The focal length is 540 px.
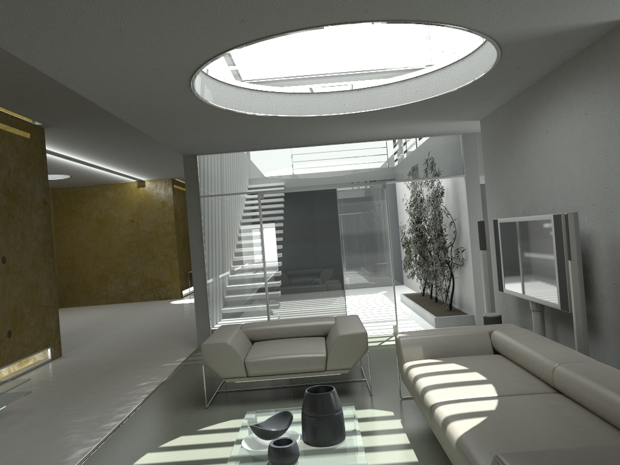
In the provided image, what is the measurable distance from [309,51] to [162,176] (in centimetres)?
1043

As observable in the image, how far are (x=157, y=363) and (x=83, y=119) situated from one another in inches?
138

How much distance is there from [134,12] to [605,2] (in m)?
2.72

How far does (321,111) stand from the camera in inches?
221

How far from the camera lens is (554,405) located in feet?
9.60

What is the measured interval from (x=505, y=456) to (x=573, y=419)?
2.99ft

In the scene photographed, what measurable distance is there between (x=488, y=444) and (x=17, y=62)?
512cm

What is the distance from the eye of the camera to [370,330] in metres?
7.43

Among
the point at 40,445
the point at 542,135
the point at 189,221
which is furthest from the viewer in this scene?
the point at 189,221

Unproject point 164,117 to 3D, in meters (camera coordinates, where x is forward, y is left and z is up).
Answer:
(5.19, 1.41, 1.11)

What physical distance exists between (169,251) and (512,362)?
39.5ft

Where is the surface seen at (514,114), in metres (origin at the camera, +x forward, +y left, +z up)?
(5.52, -2.11, 1.22)

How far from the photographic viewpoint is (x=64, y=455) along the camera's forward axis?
3908 mm

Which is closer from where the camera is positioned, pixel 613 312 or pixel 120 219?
pixel 613 312

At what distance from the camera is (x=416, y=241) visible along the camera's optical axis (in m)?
8.99

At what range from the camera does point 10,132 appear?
6870mm

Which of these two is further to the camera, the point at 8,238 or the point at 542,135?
the point at 8,238

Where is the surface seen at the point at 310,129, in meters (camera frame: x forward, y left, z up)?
(6.33, 0.00, 1.22)

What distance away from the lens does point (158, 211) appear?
14.7 m

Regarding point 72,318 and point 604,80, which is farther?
point 72,318

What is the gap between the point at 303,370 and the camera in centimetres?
471

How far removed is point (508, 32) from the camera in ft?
11.8

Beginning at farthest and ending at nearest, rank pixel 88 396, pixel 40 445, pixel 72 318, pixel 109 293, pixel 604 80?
pixel 109 293 > pixel 72 318 > pixel 88 396 > pixel 40 445 > pixel 604 80
